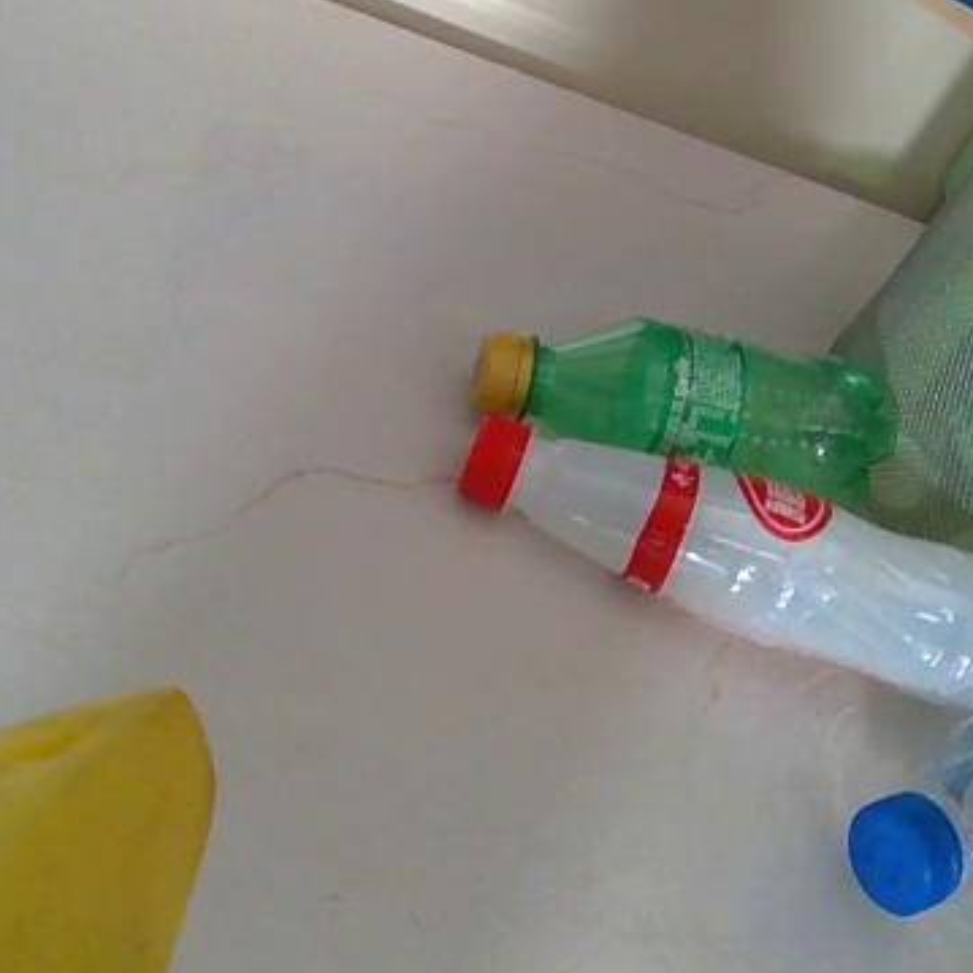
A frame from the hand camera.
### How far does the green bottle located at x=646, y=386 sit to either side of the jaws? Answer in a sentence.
Lining my fingers up with the green bottle located at x=646, y=386 takes a sideways move of 0.3 cm left.

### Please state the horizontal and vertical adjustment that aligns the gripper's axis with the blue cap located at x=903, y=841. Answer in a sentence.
To center the blue cap located at x=903, y=841 on the tool axis, the gripper moves 7.3 cm right and 19.3 cm down.

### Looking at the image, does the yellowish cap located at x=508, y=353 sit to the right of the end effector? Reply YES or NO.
NO

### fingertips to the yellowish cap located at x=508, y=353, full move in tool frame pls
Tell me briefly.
You'd move 5.2 cm left, 9.6 cm down and 27.3 cm forward.

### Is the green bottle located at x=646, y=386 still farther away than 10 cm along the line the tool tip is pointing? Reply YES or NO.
YES

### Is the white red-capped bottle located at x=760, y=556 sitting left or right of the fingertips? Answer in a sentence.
Compared with the jaws, the white red-capped bottle located at x=760, y=556 is off to the right.

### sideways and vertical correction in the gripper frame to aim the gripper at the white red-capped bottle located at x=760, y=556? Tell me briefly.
You'd move 3.5 cm right and 14.2 cm down.

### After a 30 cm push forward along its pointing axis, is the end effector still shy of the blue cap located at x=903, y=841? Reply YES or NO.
NO

